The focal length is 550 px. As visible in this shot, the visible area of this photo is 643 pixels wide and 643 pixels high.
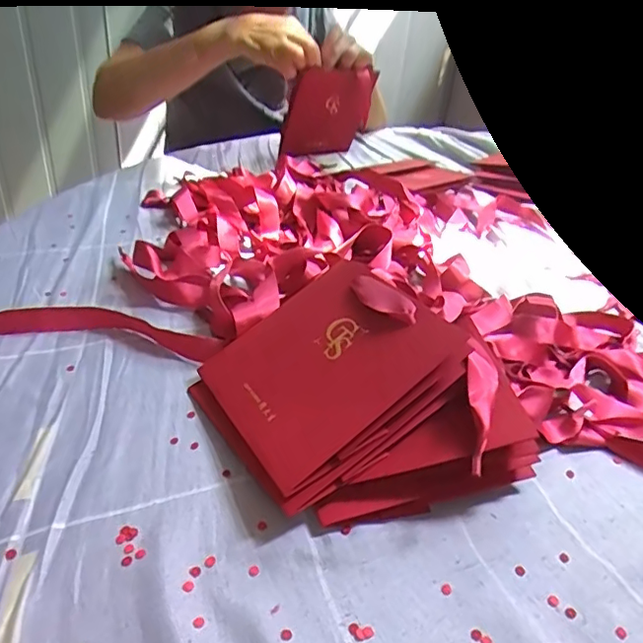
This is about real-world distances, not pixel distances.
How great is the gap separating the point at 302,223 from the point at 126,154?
1.090m

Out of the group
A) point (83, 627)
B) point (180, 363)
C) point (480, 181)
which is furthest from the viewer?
point (480, 181)

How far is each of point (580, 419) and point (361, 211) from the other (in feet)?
1.089

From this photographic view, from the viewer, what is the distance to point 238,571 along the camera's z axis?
0.941 feet

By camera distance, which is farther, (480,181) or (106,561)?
(480,181)

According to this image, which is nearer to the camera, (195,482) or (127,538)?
(127,538)

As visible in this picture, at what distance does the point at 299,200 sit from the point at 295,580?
45.5 centimetres

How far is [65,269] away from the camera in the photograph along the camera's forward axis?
532 mm

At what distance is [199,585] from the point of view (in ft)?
0.912

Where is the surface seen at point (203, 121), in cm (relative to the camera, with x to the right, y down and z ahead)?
(-22.2, -37.5, 104.1)

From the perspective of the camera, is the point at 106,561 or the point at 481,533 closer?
the point at 106,561

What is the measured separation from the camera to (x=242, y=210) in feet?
2.146

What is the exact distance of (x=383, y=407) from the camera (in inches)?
12.26

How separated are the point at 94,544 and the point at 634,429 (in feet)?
1.195

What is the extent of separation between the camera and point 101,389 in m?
0.390

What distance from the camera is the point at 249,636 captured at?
0.259 metres

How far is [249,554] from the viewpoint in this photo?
295 millimetres

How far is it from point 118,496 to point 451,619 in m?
0.191

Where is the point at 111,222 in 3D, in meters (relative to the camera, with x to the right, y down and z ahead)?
(-0.235, -0.111, 0.622)

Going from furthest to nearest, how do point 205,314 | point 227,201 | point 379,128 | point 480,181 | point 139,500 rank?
1. point 379,128
2. point 480,181
3. point 227,201
4. point 205,314
5. point 139,500

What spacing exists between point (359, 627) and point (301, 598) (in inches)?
1.25

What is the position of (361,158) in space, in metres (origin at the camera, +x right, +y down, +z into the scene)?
(0.072, -0.296, 1.004)

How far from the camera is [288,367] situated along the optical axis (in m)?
0.365
